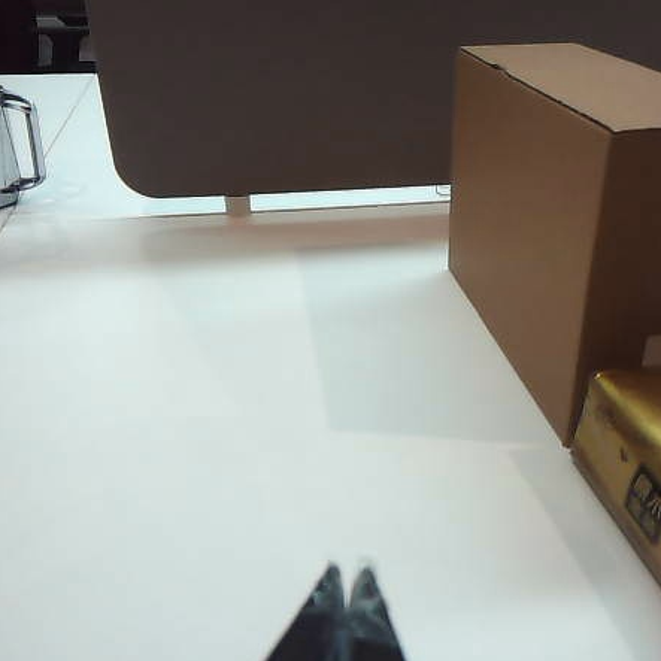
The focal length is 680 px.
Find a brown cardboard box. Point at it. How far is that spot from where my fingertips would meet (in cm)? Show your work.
Where the fingertips would meet: at (347, 594), depth ≈ 9.5 cm
Brown cardboard box: at (615, 182), depth ≈ 29.6 cm
Forward = object depth - fingertip depth = 29.6 - 9.5 = 20.1 cm
Right of the fingertips ≈ 9.7 cm
Down from the fingertips ≈ -9.9 cm
Straight-line distance = √(forward² + right² + down²) = √(20.1² + 9.7² + (-9.9)²) = 24.4 cm
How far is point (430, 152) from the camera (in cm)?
65.3
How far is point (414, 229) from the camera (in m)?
0.64
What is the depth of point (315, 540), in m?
0.31
